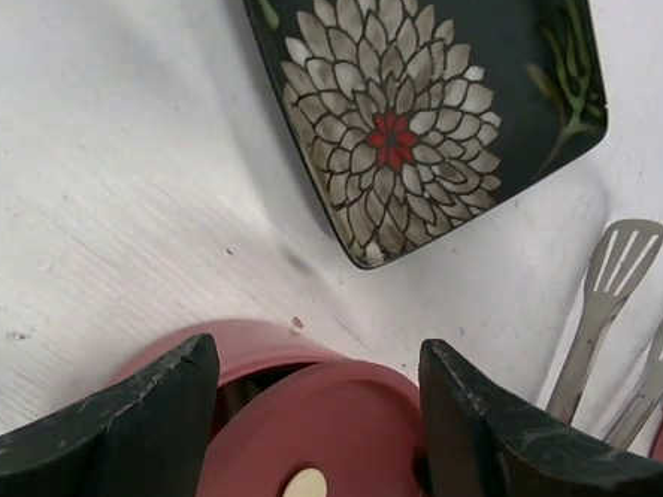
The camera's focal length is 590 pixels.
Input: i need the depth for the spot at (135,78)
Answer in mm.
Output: Depth: 238 millimetres.
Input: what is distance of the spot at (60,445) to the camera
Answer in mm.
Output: Depth: 79 millimetres.
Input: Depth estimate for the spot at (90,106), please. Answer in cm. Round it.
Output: Roughly 23 centimetres.
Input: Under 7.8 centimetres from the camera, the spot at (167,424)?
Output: no
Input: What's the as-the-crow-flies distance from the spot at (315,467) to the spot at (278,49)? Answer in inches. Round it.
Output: Somewhere around 7 inches.
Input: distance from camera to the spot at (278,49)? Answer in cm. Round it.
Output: Maybe 25 centimetres.
